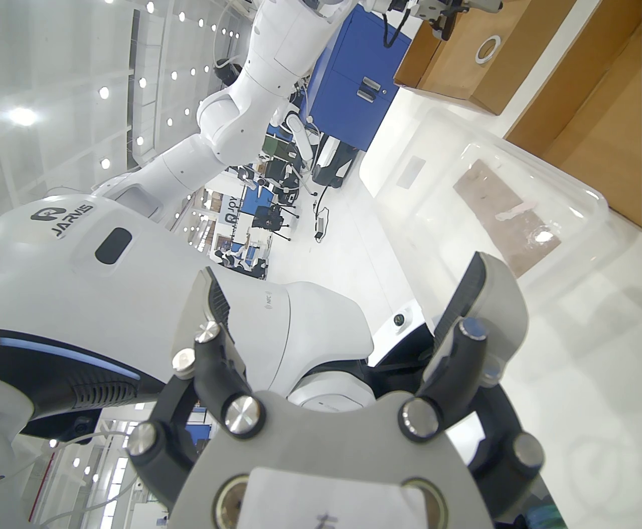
Operator: How far away from the viewer does pixel [81, 157] sit, in centimetres? Tell me briefly.
Robot: Looking through the camera, pixel [81, 157] is about 347 centimeters away.
Operator: Please tell me the depth of pixel [340, 230] as seen from the camera. Use centimetres. Tell me briefly.
Robot: Measured from the camera, pixel [340, 230] is 246 centimeters away.
Operator: What's the depth to pixel [185, 30], in centimetres? Tell me briefly.
Robot: The z-distance from the camera to pixel [185, 30] is 459 centimeters.
Operator: Compute the depth of pixel [160, 72] in camera coordinates. Use centimetres. Tell me briefly.
Robot: The photo places pixel [160, 72] at a depth of 441 centimeters.
Operator: Pixel [136, 117] — depth, in centimetres? Tell me briefly.
Robot: Along the camera's viewing axis, pixel [136, 117] is 431 centimeters out.
Operator: Between pixel [155, 272] and pixel [544, 93], which is further from where the shot was taken? Answer in a sentence.
Robot: Comparing pixel [155, 272] and pixel [544, 93], the more distant object is pixel [155, 272].
